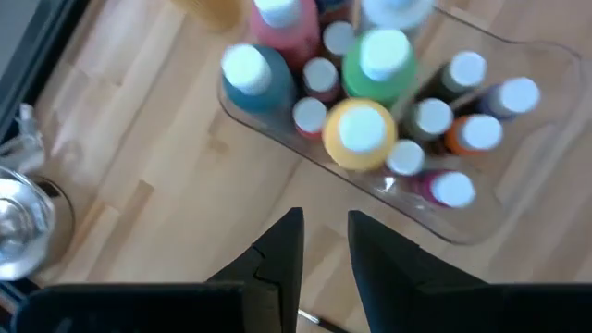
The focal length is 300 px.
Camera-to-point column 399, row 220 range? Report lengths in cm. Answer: 34.0
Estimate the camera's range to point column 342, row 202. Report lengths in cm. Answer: 34.8
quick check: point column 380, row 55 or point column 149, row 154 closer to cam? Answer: point column 380, row 55
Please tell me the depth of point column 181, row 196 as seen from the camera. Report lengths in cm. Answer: 37.3
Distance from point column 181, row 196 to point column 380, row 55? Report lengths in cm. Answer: 29.3
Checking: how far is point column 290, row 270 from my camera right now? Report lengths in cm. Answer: 7.3
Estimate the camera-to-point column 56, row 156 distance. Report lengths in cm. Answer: 39.7
